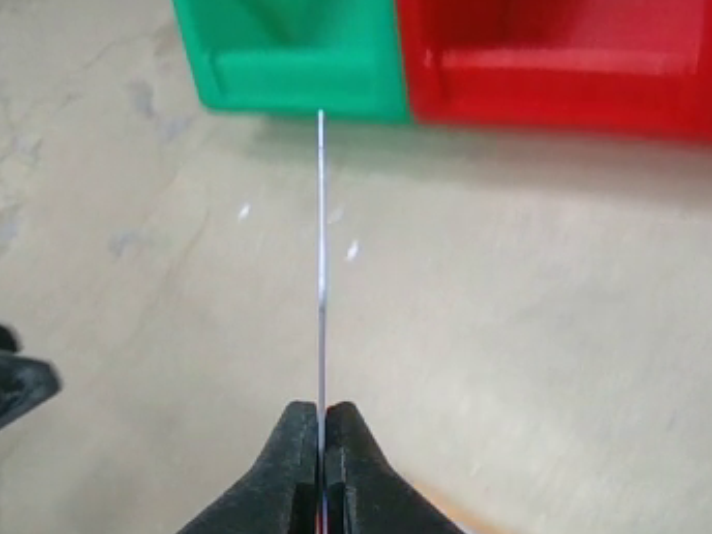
Relative to the camera, the card at [321, 261] sits at a depth of 34.0 centimetres.
The spot at [154, 5] sits 50.9 centimetres from the camera.
The actual distance between the spot at [406, 127] and the card at [321, 261] is close to 7.7 centimetres.
The camera is separated from the spot at [367, 528] by 8.5 centimetres.
The spot at [406, 127] has a depth from the camera of 37.1 centimetres.
